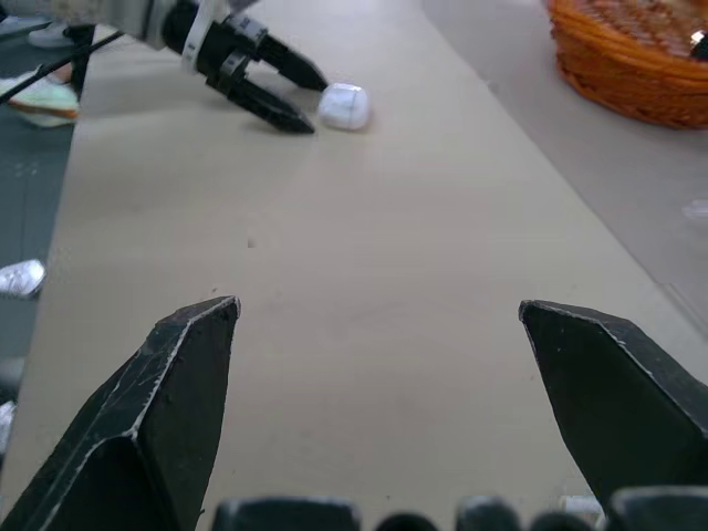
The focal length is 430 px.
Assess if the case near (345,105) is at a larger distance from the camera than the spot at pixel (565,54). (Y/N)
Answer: N
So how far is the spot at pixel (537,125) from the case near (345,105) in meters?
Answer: Approximately 0.187 m
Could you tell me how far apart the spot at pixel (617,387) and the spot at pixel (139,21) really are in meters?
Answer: Approximately 0.401 m
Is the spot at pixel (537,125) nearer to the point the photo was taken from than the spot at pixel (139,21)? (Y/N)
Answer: N
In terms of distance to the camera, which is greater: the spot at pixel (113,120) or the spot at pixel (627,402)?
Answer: The spot at pixel (113,120)
